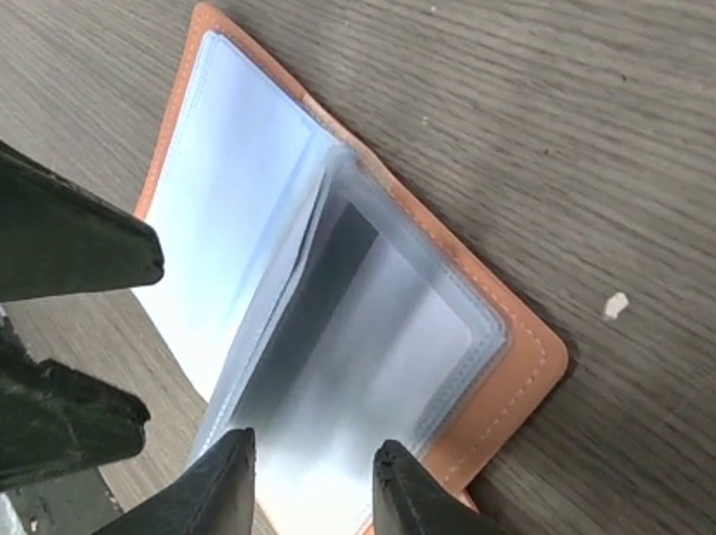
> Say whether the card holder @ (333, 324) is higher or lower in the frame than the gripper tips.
higher
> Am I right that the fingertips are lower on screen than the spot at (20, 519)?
no
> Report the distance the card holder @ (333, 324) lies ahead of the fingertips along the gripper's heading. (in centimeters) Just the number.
4.1
